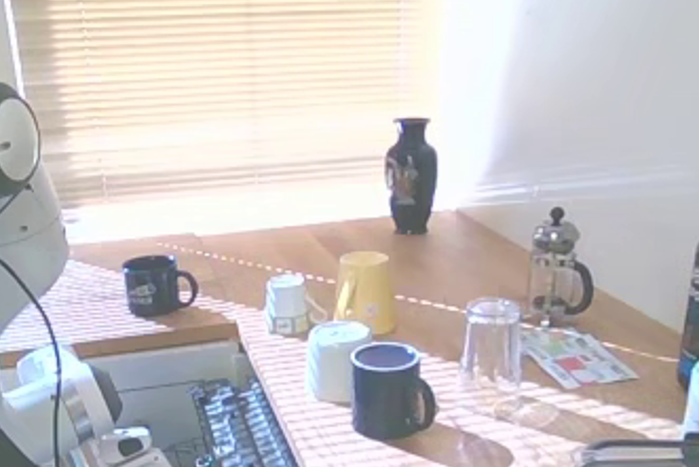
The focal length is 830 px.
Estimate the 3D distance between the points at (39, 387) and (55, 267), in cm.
17.8
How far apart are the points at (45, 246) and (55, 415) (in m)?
0.218
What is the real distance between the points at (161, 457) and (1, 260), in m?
0.381
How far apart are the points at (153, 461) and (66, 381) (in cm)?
18.7
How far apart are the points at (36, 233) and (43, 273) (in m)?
0.047
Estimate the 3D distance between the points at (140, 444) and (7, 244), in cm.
36.5
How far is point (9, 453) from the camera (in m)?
0.951
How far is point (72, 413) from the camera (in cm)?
98.0
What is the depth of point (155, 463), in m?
1.116
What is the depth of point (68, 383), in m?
0.990
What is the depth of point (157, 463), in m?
1.116
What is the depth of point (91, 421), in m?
0.993
